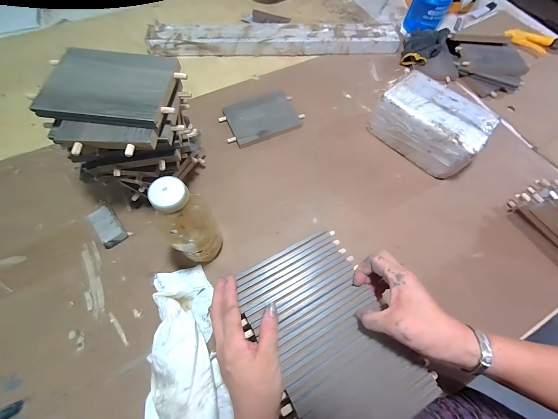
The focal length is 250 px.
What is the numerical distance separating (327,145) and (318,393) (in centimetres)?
45.7

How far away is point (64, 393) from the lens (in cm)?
37.5

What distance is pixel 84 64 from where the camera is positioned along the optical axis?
346mm

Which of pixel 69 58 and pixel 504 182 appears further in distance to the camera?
pixel 504 182

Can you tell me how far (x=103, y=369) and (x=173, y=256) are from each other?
188 mm

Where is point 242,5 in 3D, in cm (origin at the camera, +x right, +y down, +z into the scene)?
(-11.2, -63.2, 78.1)

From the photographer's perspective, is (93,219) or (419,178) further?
(419,178)

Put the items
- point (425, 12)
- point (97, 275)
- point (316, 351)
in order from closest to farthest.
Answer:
point (316, 351), point (97, 275), point (425, 12)

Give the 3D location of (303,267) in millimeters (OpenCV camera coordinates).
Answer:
(35, 80, 351)

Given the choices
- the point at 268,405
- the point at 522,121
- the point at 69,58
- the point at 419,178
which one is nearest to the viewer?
the point at 268,405

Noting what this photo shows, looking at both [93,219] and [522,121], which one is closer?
[93,219]

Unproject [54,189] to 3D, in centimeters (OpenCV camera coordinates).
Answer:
(-44.8, -4.1, 51.5)

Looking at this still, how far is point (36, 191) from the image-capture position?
508 millimetres

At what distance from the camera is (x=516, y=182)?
21.88 inches

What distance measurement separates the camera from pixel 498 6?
866 mm

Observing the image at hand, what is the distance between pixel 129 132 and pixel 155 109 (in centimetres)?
4.4

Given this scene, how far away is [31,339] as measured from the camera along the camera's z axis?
1.360 feet

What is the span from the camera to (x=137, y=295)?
432mm

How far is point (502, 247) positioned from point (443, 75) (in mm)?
469

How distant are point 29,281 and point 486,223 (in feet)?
2.79

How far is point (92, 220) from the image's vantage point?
1.495 feet

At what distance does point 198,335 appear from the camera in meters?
0.35

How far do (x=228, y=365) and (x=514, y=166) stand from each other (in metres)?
0.72
